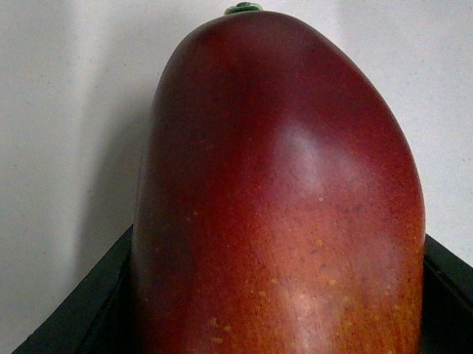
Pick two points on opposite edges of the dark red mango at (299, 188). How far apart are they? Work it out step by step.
Actual size ~ 5.2 cm
Endpoints: (140, 188), (419, 188)
Apparent size = 419 - 140 = 279 px
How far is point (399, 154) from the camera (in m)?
0.072
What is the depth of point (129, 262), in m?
0.078
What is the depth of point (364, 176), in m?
0.067
